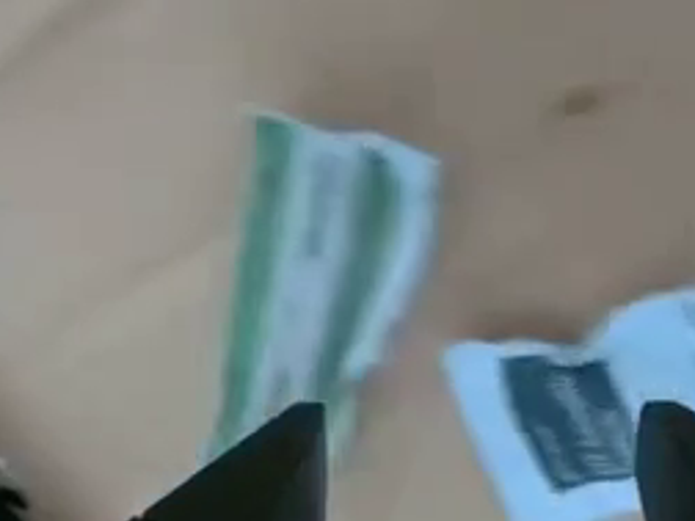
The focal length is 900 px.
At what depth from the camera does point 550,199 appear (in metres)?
0.151

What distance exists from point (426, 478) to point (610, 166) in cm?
7.2

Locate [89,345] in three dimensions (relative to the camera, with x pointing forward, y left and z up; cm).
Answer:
(18.2, 5.1, -1.7)

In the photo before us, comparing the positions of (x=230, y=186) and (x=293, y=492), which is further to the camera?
(x=230, y=186)

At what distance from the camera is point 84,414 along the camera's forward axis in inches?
7.46

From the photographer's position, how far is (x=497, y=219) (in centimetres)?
15.4

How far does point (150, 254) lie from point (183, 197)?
0.014 metres

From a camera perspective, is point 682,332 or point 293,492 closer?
point 293,492

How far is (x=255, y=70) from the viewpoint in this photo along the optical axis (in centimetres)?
15.2

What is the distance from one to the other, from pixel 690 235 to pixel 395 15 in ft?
0.203

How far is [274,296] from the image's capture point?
16.8 centimetres

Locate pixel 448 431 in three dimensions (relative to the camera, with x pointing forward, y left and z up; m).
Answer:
(0.172, -0.020, -0.033)

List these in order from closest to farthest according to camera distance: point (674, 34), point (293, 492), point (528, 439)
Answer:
point (293, 492) → point (674, 34) → point (528, 439)

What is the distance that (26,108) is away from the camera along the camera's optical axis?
163 millimetres

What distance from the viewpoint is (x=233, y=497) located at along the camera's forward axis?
0.079m

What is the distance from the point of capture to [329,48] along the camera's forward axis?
14.8 cm

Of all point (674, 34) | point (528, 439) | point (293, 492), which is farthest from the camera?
point (528, 439)

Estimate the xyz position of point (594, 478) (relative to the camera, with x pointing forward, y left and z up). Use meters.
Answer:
(0.171, -0.048, -0.042)

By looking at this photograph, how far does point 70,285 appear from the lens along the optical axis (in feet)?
0.579

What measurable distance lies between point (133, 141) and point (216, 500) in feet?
0.318

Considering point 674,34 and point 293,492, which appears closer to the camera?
point 293,492
